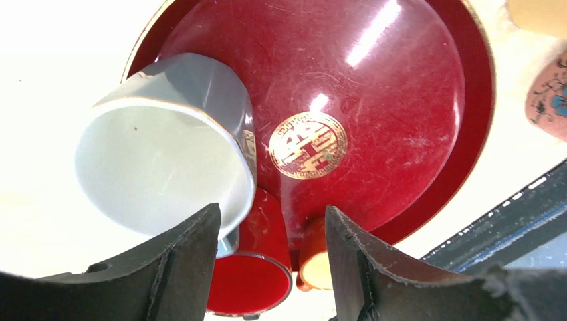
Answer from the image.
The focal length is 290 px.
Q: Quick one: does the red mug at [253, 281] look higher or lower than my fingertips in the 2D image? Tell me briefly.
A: The red mug at [253, 281] is lower in the 2D image.
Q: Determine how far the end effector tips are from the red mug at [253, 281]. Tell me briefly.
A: roughly 13.2 centimeters
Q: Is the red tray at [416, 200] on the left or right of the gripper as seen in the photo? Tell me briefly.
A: Right.
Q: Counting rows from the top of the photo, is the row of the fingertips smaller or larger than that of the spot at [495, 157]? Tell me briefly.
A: The row number is larger for the fingertips.
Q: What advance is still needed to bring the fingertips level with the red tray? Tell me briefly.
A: Looks like 9.4 centimeters.
